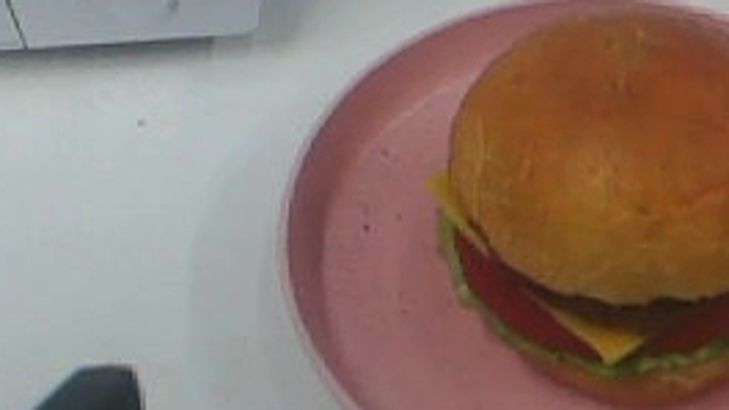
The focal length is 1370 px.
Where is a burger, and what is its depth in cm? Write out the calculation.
Position in the image: (625, 191)
Opposite edges: (625, 9), (625, 403)
Size in the image = 403 − 9 = 394 px
Physical size ≈ 11.3 cm
Distance = focal length × physical size / size in the image = 1370 × 11.3 / 394 = 39.3 cm
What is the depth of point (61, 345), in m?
0.460
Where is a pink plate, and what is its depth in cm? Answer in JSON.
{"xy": [411, 364], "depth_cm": 43.3}
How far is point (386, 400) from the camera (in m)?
0.421
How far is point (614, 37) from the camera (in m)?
0.389
